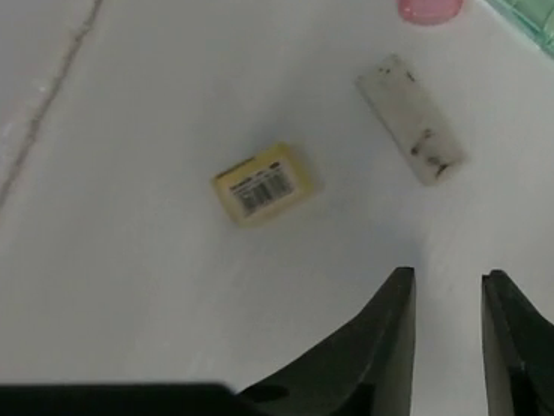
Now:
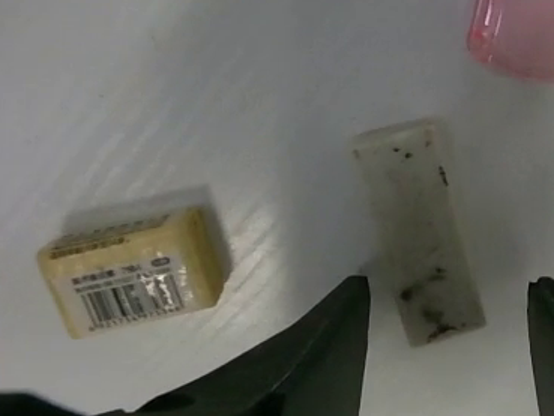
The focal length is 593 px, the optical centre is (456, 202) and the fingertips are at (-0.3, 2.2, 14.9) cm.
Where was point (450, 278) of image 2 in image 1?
[436, 133]
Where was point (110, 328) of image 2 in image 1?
[256, 212]
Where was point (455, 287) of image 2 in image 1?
[442, 139]
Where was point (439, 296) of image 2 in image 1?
[434, 147]
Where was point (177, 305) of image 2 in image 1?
[289, 190]
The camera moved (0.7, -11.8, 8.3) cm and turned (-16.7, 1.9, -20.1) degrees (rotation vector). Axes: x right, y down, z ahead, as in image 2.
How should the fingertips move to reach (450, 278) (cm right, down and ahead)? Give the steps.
In image 1: (436, 133)
Lens distortion: small
With the camera's turn undone = (436, 133) rotated by (16.7, -1.9, 20.1) degrees = (473, -57)
Shift in y = -57 − 278 = -335 px
Pixels from centre = -57 − 202 = -259 px
Depth = (focal length × move down − pixels from centre × move ahead) / shift = (593 × (-11.8) − (-259) × 8.3) / (-335) = (-6997.4 − (-2149.7)) / (-335) = -4847.7 / (-335) = 14.5 cm
Right of the camera = (x − centre x) × depth / focal length = (450 − 456) × 14.5 / 593 = -0.1 cm
Down from the camera = (y − centre y) × depth / focal length = (278 − 202) × 14.5 / 593 = 1.9 cm
From the fingertips = (right, down, depth) − fingertips = (-0.1, 1.9, 14.5) − (-0.3, 2.2, 14.9) = (0.2, -0.3, -0.4) cm
Between the fingers? yes
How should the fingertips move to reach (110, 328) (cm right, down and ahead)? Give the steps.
In image 1: (256, 212)
Lens distortion: small
With the camera's turn undone = (256, 212) rotated by (16.7, -1.9, 20.1) degrees = (263, -42)
Shift in y = -42 − 328 = -370 px
Pixels from centre = -42 − 202 = -244 px
Depth = (focal length × move down − pixels from centre × move ahead) / shift = (593 × (-11.8) − (-244) × 8.3) / (-370) = (-6997.4 − (-2025.2)) / (-370) = -4972.2 / (-370) = 13.4 cm
Right of the camera = (x − centre x) × depth / focal length = (110 − 456) × 13.4 / 593 = -7.8 cm
Down from the camera = (y − centre y) × depth / focal length = (328 − 202) × 13.4 / 593 = 2.8 cm
From the fingertips = (right, down, depth) − fingertips = (-7.8, 2.8, 13.4) − (-0.3, 2.2, 14.9) = (-7.5, 0.6, -1.5) cm
Between the fingers? no
